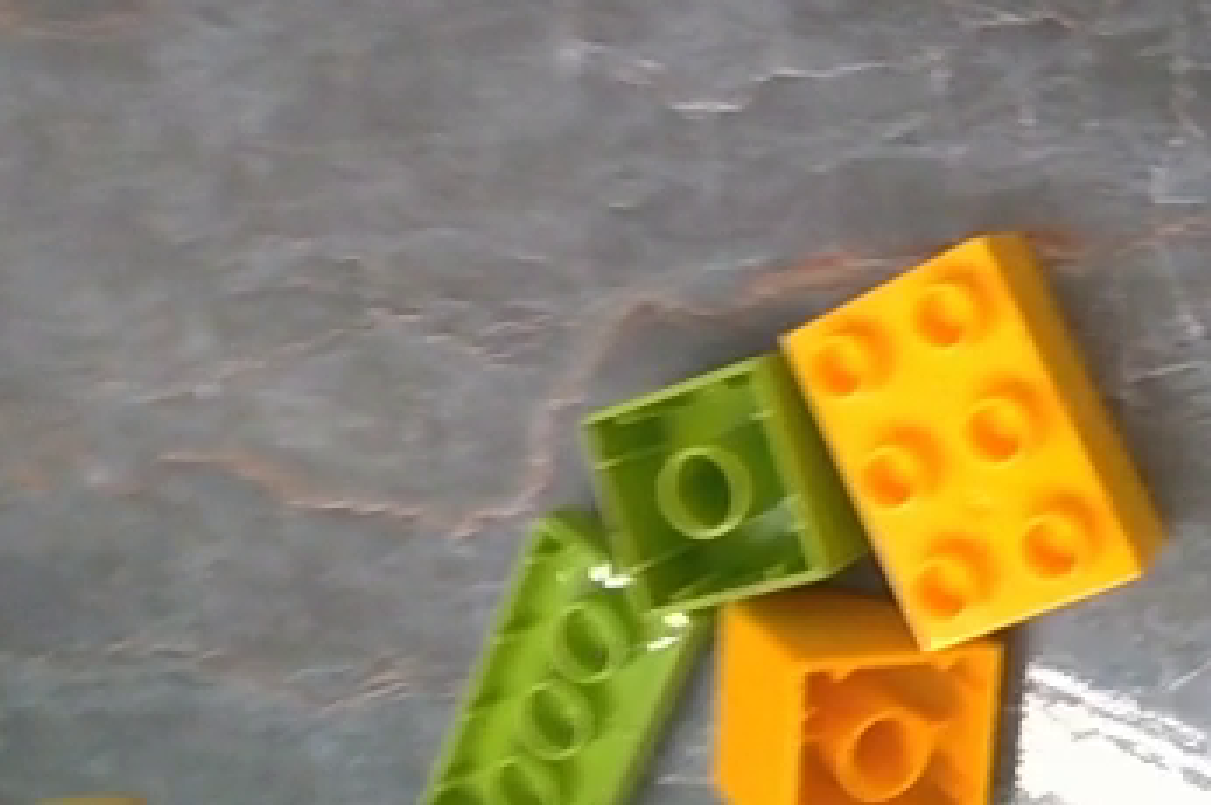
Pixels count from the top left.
**Which way, left or right in the camera view, would the orange brick at pixel [999, 495] need to slide to close the horizontal gap with the green lego at pixel [579, 680]?
(a) right (b) left**
b

**In the picture, is moving to the orange brick at pixel [999, 495] from the centre a move away from or towards the left edge?
(a) towards (b) away from**
b

